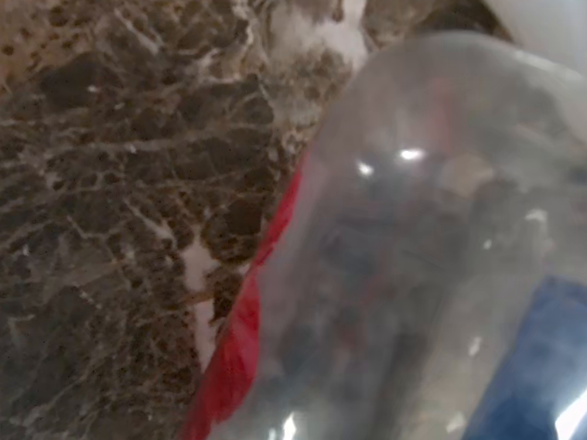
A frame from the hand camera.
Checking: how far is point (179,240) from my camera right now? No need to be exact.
Roughly 12 centimeters.
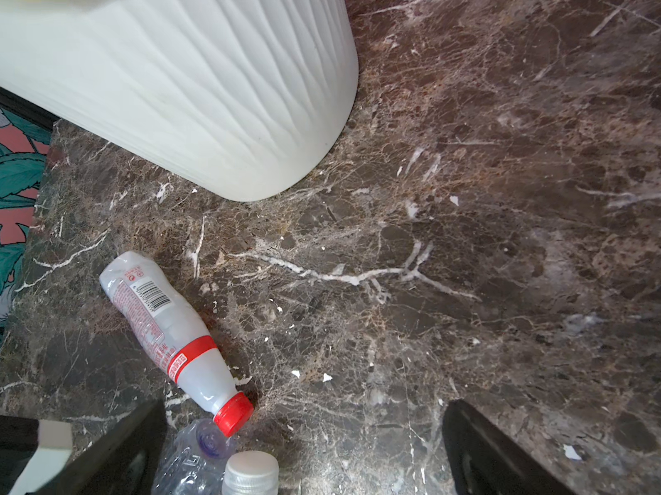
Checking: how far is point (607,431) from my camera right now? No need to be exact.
Roughly 17 centimeters.
